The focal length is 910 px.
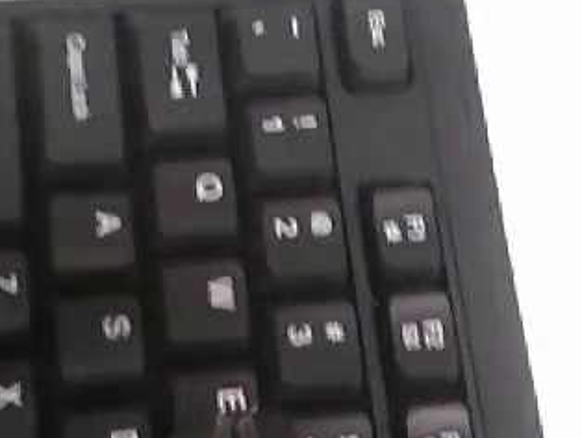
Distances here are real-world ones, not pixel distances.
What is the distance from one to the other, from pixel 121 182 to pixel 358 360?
5.2cm

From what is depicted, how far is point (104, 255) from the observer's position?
0.515 feet

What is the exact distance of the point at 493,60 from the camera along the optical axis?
0.20 meters

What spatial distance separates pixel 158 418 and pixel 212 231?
0.03 m

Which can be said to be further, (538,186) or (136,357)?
(538,186)

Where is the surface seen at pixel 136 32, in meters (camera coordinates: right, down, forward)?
(-0.029, -0.035, 0.170)

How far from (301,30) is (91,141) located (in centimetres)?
4.4

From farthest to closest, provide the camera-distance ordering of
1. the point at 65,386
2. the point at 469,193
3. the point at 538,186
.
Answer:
the point at 538,186 > the point at 469,193 > the point at 65,386

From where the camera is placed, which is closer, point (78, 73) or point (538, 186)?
point (78, 73)

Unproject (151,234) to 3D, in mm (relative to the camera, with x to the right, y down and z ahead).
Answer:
(-25, 3, 160)

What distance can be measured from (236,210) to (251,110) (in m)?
0.02

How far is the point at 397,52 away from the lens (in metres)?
0.17

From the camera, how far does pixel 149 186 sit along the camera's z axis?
0.531ft

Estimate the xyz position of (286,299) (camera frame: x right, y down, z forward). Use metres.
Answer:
(-0.001, 0.014, 0.161)

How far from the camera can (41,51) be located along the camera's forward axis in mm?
166

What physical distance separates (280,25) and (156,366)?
0.07m

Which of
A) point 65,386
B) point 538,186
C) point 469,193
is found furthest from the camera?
point 538,186

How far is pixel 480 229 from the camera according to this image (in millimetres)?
170

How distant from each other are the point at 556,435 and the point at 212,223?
79 millimetres

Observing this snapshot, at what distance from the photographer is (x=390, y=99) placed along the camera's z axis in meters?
0.17

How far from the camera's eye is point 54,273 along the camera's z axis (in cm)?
15.5

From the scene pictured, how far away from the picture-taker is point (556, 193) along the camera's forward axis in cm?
19.3
